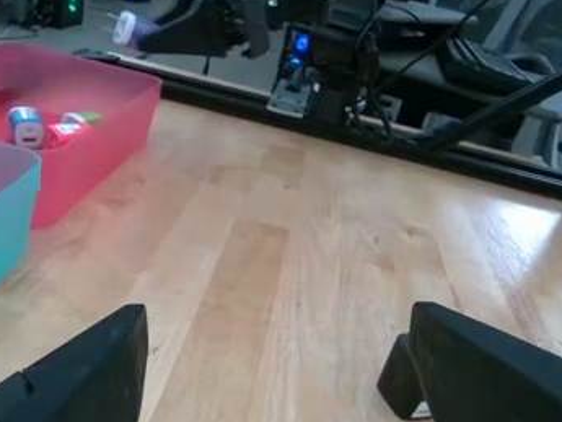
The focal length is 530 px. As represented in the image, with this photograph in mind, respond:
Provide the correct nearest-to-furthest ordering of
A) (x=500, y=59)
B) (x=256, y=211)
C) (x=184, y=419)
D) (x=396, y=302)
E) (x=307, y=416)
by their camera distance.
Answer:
(x=184, y=419) < (x=307, y=416) < (x=396, y=302) < (x=256, y=211) < (x=500, y=59)

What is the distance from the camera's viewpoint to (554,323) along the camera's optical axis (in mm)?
444

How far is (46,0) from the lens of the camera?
4.497 meters

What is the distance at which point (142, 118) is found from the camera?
20.89 inches

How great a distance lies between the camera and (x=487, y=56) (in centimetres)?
106.7

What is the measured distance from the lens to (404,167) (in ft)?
2.323

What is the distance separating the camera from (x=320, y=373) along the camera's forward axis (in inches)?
12.68

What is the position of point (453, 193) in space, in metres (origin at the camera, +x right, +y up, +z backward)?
(0.206, 0.021, -0.662)

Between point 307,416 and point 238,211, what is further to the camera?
point 238,211

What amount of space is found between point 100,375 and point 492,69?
0.997 metres

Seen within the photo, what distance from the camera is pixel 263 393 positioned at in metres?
0.296

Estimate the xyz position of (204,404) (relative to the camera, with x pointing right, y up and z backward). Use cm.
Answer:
(-4.2, -10.5, -27.8)

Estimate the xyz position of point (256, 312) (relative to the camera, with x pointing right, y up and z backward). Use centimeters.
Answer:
(-1.8, -6.9, -36.0)

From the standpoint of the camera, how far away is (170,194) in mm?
484

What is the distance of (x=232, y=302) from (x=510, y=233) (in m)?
0.359

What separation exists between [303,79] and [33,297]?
55.5 cm

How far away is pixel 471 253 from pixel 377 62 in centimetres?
29.4

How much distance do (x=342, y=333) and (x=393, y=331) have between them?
0.134 ft

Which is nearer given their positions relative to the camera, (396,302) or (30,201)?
(30,201)

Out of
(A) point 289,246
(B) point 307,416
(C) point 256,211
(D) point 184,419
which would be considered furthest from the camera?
(C) point 256,211

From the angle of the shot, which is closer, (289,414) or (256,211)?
(289,414)

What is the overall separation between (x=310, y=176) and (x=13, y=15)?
4.767 meters

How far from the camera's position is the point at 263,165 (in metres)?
0.597
